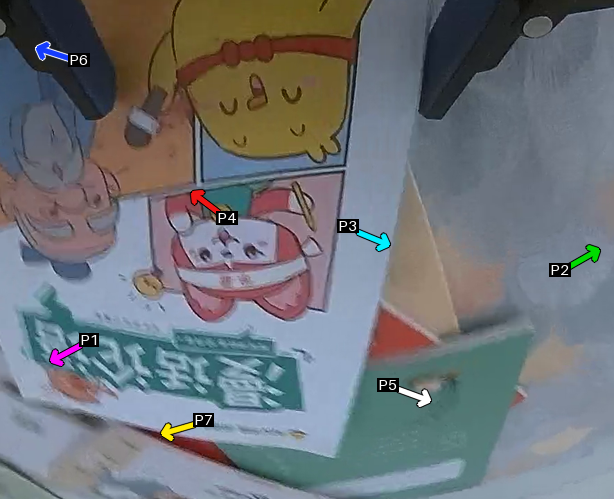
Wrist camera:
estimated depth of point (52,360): 18.6 cm
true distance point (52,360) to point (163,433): 7.4 cm
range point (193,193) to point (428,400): 14.7 cm
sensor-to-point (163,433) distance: 21.4 cm
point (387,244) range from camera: 14.3 cm
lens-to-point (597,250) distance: 15.5 cm
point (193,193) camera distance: 13.1 cm
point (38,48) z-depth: 7.1 cm
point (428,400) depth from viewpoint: 19.4 cm
